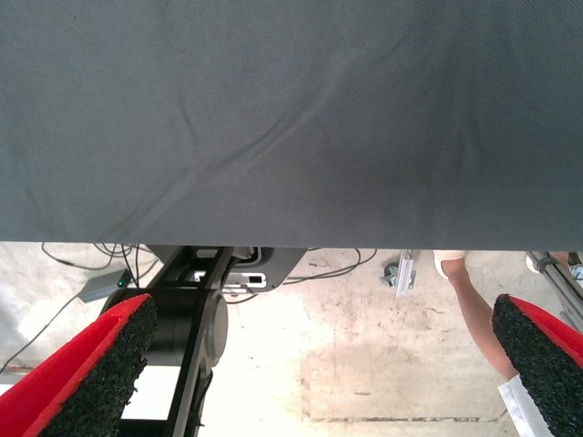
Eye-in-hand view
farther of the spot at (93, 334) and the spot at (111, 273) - the spot at (111, 273)
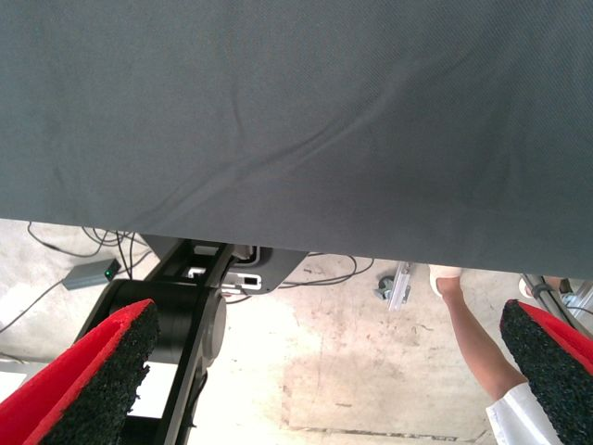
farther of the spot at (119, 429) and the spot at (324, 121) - the spot at (324, 121)
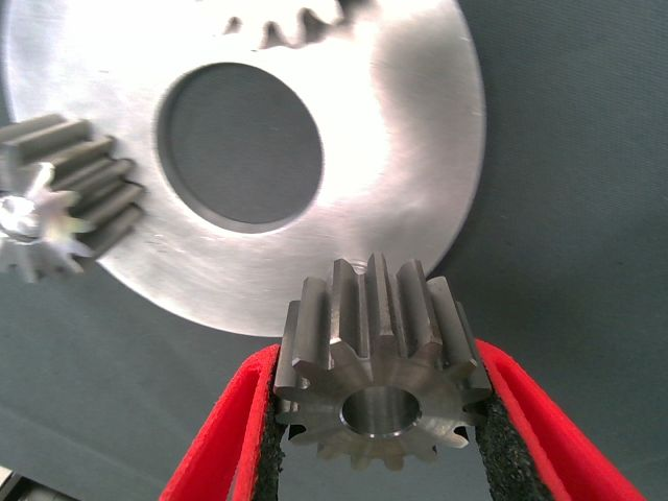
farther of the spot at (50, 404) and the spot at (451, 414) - the spot at (50, 404)
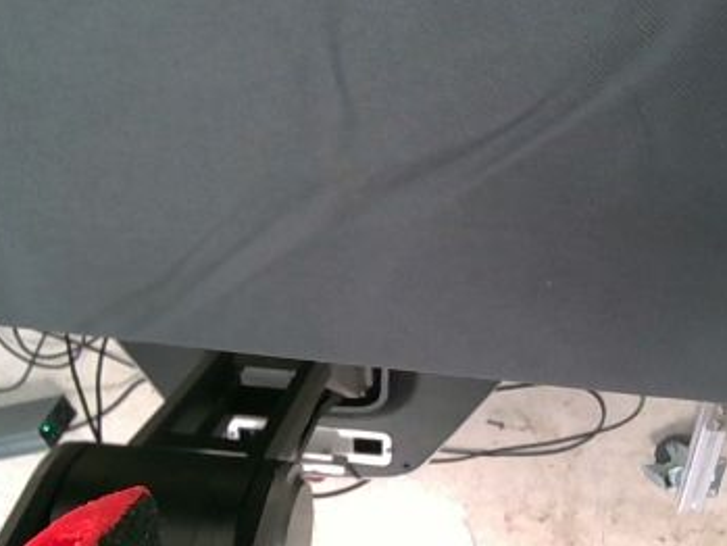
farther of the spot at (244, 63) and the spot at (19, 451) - the spot at (19, 451)
